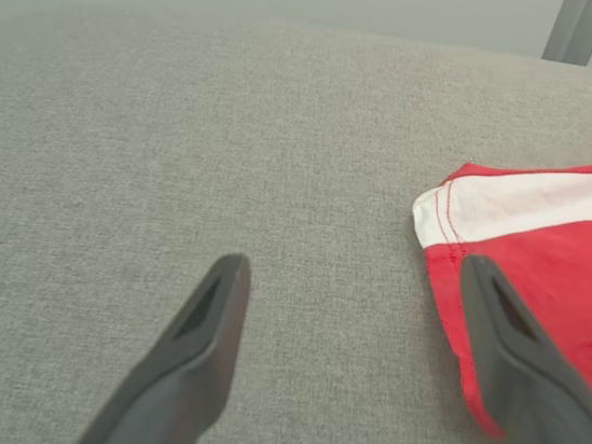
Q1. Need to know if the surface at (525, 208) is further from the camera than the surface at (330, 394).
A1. yep

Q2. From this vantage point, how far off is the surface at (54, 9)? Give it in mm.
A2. The depth is 466 millimeters.

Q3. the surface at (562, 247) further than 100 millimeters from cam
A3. yep

